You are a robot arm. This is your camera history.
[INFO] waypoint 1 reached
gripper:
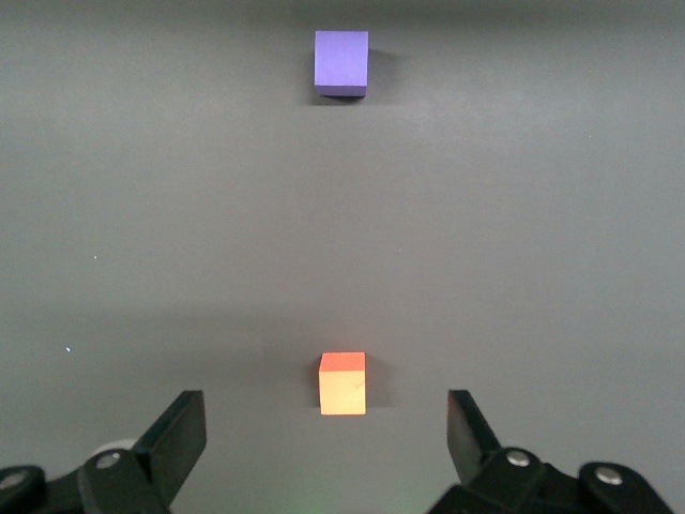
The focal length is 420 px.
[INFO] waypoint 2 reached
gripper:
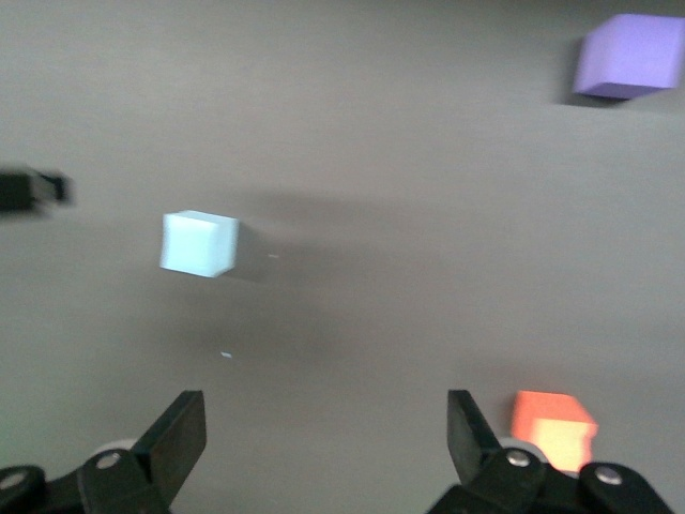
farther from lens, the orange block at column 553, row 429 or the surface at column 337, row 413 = surface at column 337, row 413
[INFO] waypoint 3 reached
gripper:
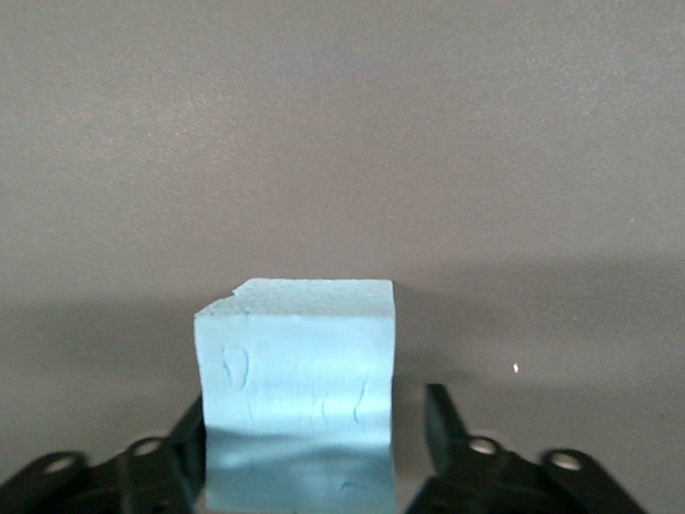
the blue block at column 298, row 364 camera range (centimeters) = 11
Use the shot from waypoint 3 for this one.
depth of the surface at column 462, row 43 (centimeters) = 16
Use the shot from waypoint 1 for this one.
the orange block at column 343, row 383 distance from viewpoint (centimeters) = 55
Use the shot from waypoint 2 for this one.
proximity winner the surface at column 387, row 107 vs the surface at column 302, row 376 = surface at column 387, row 107
